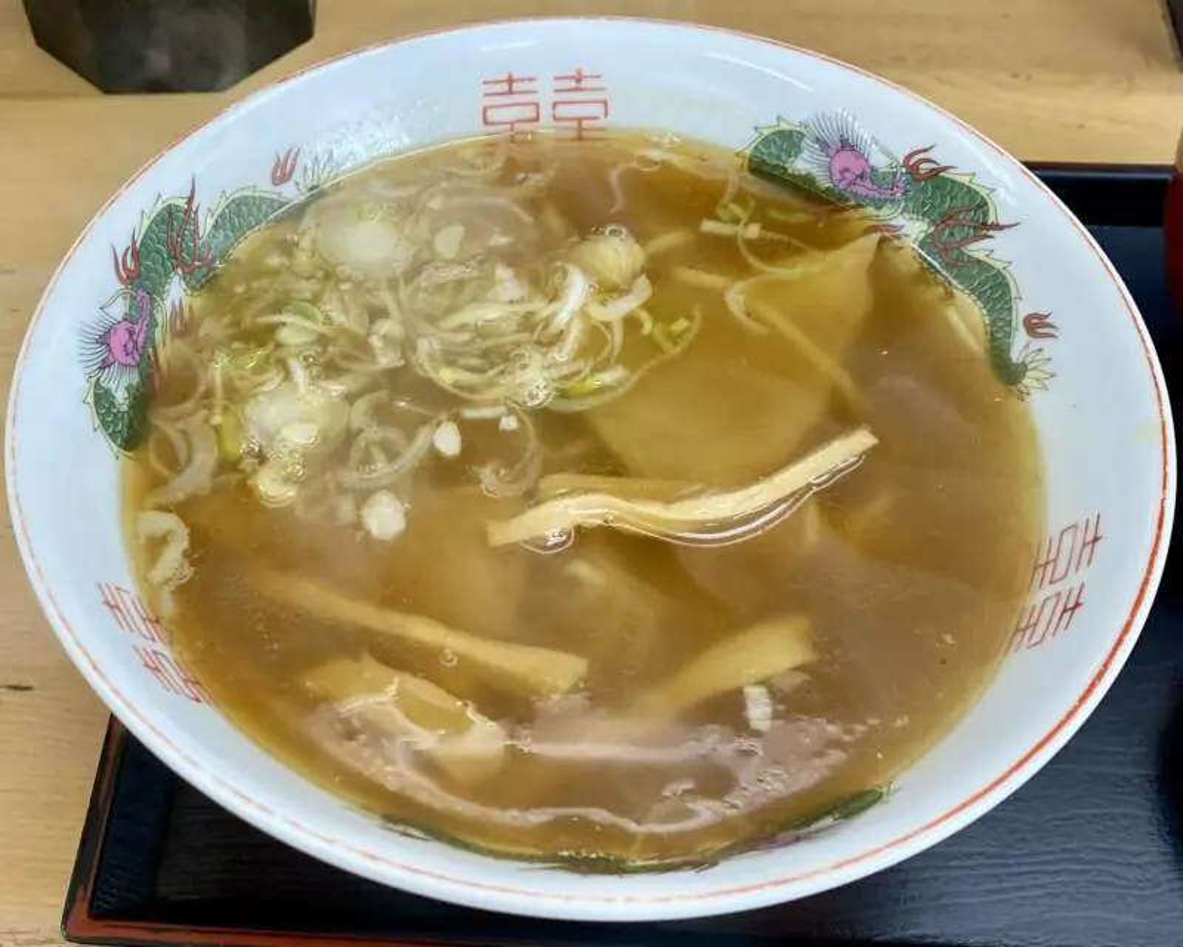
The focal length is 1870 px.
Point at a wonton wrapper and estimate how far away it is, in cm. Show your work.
Position in the image: (743, 383)
Endpoints: (630, 472), (876, 244)
Span in pixels = √((876 - 630)² + (472 - 244)²) = 335 px
Actual span ≈ 6.0 cm
Depth = focal length × actual span / span in pixels = 1870 × 6.0 / 335 = 33.5 cm
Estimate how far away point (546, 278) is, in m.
0.353
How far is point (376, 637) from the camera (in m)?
0.303
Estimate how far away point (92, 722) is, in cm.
31.7
